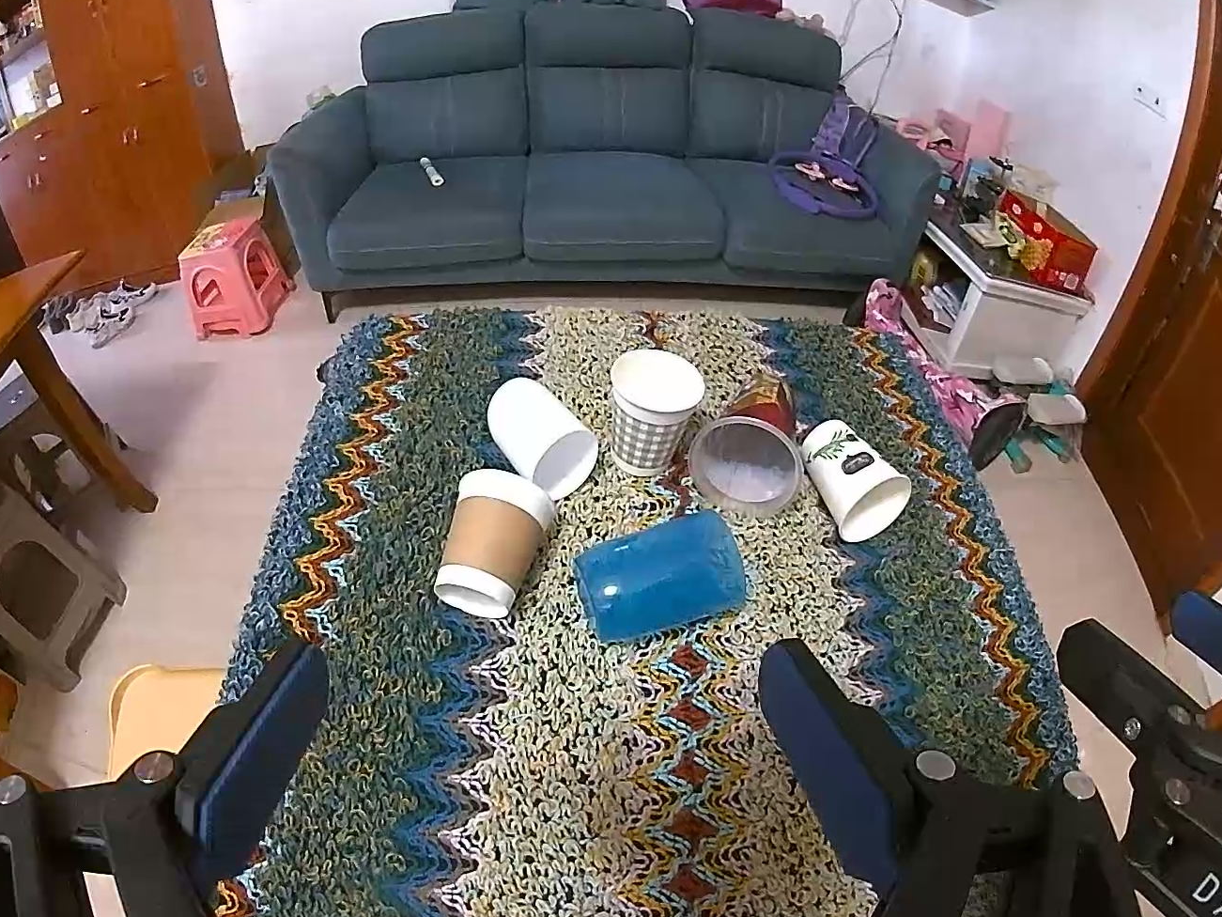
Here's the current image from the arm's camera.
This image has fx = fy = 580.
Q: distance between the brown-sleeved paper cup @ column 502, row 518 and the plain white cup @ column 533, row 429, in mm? around 82 mm
